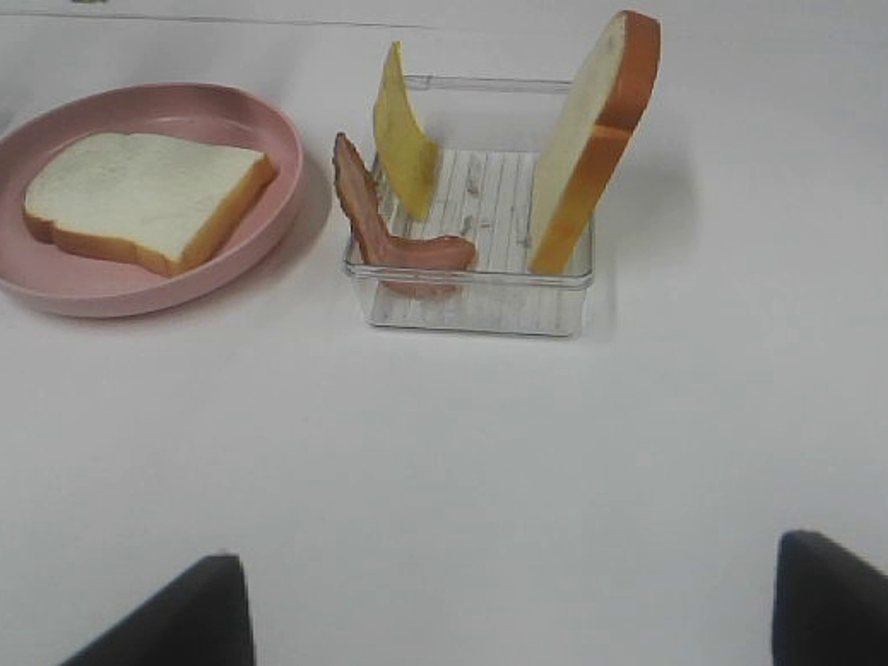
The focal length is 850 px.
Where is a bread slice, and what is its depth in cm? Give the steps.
Position in the image: (154, 201)
Endpoints: (30, 184), (239, 217)
Apparent size = √((239 - 30)² + (217 - 184)²) = 212 px
Real size ≈ 12.9 cm
Depth = focal length · real size / apparent size = 850 · 12.9 / 212 = 51.7 cm
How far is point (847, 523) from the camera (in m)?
0.400
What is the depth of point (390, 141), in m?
0.514
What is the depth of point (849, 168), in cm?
57.3
